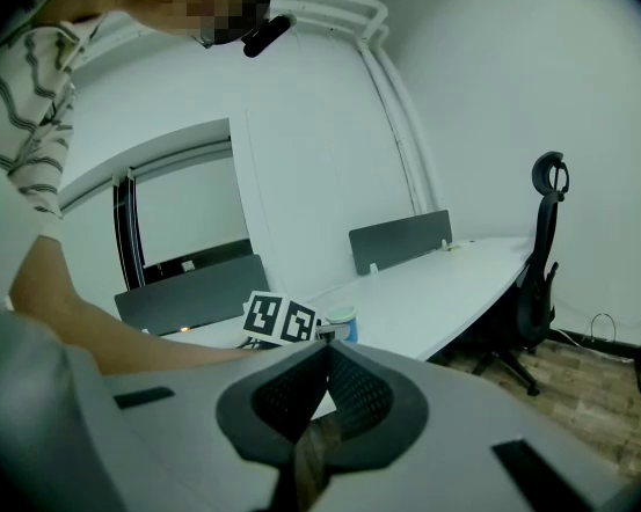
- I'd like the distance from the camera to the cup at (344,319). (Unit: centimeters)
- I'd estimate 35.9 cm.
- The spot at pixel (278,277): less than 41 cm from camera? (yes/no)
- no
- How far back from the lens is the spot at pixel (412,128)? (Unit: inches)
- I'd estimate 43.4 in.
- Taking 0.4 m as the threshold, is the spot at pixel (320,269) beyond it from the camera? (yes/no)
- yes
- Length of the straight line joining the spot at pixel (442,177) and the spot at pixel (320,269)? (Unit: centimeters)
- They're about 113.5 cm apart.
